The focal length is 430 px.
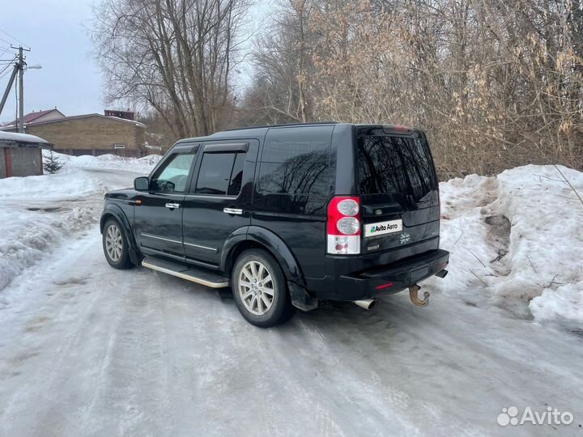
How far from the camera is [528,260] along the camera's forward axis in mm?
5473

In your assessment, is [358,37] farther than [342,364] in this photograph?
Yes

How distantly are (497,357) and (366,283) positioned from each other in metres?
1.33

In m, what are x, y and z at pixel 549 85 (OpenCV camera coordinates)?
(4.50, -2.32, 7.54)

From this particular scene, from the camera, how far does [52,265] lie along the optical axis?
6820mm

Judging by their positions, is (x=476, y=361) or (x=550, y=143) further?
(x=550, y=143)

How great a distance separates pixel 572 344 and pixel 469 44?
7656mm

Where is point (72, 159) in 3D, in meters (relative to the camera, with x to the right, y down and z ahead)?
(-22.50, -6.03, 44.41)

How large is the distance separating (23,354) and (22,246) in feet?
11.7

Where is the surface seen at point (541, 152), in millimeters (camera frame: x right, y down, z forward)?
(4759, -1257, 8234)

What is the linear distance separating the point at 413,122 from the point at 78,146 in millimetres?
59347

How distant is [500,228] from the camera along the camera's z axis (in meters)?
6.74

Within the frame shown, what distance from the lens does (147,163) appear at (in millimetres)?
43500

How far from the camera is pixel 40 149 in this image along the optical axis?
81.3 feet

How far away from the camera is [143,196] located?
5.89 metres

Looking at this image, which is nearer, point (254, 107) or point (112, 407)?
point (112, 407)

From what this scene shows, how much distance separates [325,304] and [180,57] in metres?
23.6

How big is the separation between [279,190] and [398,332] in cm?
182

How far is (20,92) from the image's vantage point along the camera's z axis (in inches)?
1254

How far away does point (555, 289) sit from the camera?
4988 millimetres

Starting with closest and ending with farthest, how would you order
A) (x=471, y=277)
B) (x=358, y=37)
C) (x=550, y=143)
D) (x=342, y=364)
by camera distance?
(x=342, y=364) → (x=471, y=277) → (x=550, y=143) → (x=358, y=37)

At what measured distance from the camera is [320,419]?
289 cm

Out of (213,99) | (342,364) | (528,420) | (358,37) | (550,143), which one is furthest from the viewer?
(213,99)
